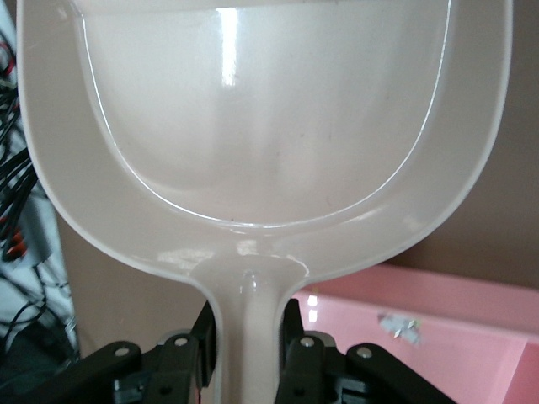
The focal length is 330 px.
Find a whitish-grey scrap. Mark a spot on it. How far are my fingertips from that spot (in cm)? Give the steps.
Where the fingertips would meet: pixel (251, 328), depth ≈ 16.4 cm
Whitish-grey scrap: pixel (400, 326), depth ≈ 38.3 cm
Ahead = object depth - fingertip depth = 38.3 - 16.4 = 21.9 cm
Right of the fingertips ≈ 16.2 cm
Down from the fingertips ≈ 8.1 cm
Straight-line distance = sqrt(ahead^2 + right^2 + down^2) = sqrt(21.9^2 + 16.2^2 + 8.1^2) = 28.4 cm
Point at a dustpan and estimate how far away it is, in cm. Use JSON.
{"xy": [260, 119], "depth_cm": 19.3}
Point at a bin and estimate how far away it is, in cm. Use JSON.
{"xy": [472, 353], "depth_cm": 37.4}
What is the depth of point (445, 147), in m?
0.166
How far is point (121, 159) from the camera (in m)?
0.195
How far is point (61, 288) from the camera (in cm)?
47.3
